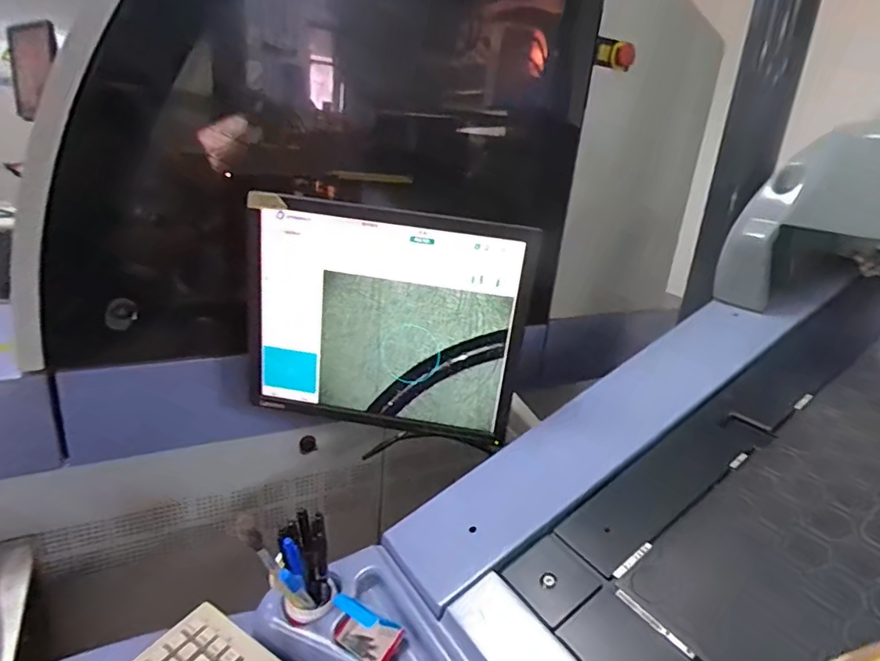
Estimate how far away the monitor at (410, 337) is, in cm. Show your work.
Edges: (248, 299), (522, 337)
Actual span ≈ 38.5 cm
Span in pixels = sqrt((522 - 248)^2 + (337 - 299)^2) = 277 px
Focal length ≈ 540 px
Distance = focal length * actual span / span in pixels = 540 * 38.5 / 277 = 75.1 cm
